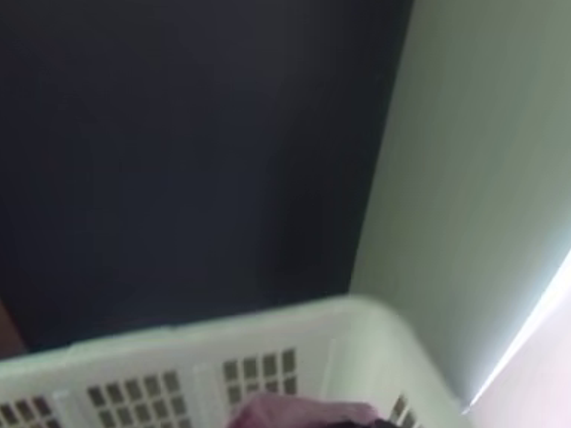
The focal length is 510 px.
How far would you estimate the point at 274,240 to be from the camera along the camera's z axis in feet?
3.958

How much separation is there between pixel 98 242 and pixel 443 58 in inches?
30.28

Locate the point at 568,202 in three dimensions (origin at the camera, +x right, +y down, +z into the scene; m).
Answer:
(0.358, -0.025, 0.585)

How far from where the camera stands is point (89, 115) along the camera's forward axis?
874 mm

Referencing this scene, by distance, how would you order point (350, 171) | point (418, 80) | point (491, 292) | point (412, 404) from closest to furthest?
point (412, 404)
point (491, 292)
point (418, 80)
point (350, 171)

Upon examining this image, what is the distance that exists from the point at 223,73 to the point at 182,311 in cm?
61.6

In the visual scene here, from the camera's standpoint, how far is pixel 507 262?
0.718m

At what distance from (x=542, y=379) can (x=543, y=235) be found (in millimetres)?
213

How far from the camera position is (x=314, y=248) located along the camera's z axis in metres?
1.260

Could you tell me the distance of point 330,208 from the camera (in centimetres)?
119.5

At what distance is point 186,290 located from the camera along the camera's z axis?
121.4cm

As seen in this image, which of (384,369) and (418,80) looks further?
(418,80)

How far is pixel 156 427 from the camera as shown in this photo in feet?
1.706

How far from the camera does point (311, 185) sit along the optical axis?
1.137m

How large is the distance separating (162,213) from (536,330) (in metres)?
0.751

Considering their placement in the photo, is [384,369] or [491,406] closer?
[384,369]

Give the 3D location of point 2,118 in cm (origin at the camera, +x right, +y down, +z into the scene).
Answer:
(-50.8, -18.7, 81.0)

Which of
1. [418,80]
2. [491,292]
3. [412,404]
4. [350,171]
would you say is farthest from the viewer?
[350,171]

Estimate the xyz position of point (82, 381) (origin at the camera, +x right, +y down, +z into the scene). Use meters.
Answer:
(-0.207, 0.157, 0.464)

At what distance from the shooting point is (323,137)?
1.063 meters

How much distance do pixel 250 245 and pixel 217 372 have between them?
0.688m

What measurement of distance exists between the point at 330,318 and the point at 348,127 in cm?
62.4

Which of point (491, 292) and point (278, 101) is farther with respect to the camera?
point (278, 101)
